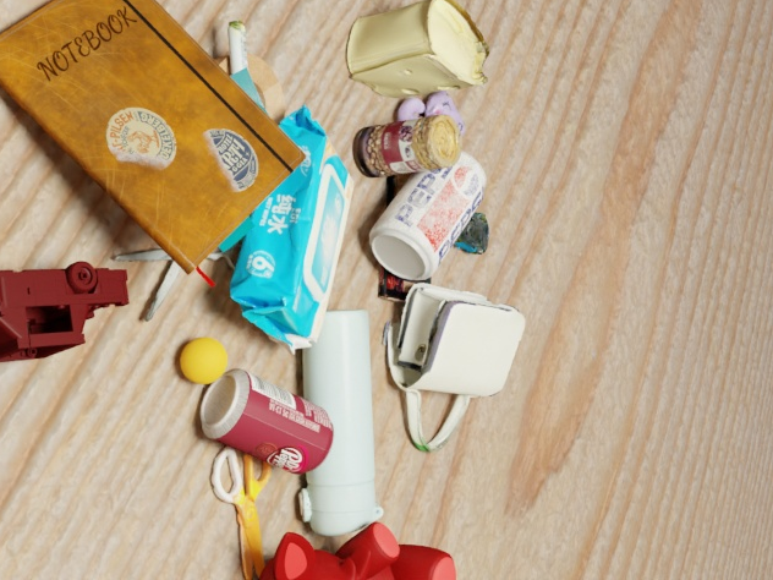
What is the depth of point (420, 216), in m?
1.137
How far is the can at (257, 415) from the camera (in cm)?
99.2
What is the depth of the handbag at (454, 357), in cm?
121.3
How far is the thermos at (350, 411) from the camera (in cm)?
106.8
